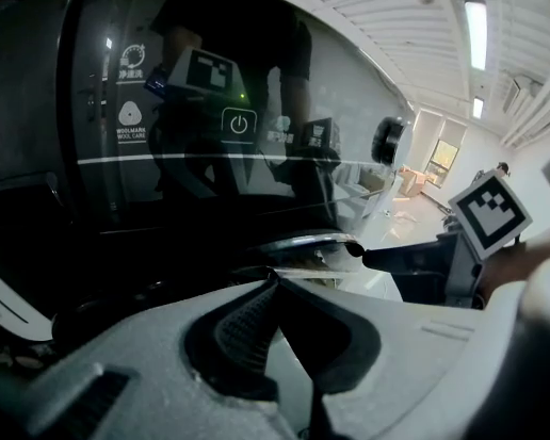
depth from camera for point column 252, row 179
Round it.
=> Approximately 10 centimetres.
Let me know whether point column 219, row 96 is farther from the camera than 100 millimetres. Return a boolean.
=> false
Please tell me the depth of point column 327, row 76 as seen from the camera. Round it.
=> Roughly 7 centimetres.
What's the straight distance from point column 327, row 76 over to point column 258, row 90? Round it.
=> 5 centimetres or so.
